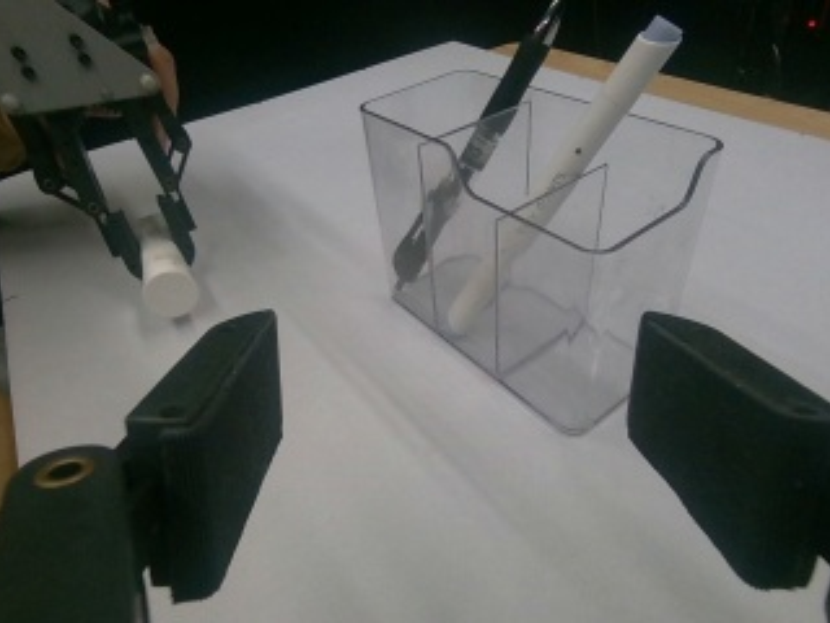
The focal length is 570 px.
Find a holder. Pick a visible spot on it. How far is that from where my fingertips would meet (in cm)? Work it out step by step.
Where the fingertips would meet: pixel (438, 344), depth ≈ 11.2 cm
Holder: pixel (597, 271), depth ≈ 16.7 cm
Ahead = object depth − fingertip depth = 16.7 − 11.2 = 5.5 cm
Right of the fingertips ≈ 5.2 cm
Down from the fingertips ≈ -1.8 cm
Straight-line distance = √(ahead² + right² + down²) = √(5.5² + 5.2² + (-1.8)²) = 7.8 cm
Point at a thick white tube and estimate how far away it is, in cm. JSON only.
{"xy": [654, 45], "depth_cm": 18.1}
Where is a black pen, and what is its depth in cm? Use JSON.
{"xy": [411, 253], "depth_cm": 25.4}
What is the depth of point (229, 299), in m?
0.314
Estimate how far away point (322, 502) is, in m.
0.209
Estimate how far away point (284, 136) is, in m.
0.493
